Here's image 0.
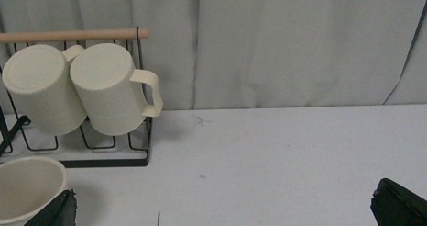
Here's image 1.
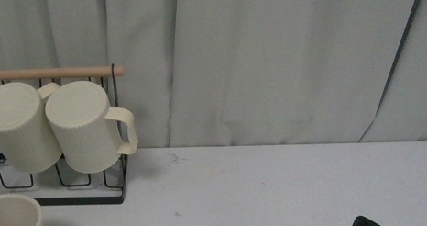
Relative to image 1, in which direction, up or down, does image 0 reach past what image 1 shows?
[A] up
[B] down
B
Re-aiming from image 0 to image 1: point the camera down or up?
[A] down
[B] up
B
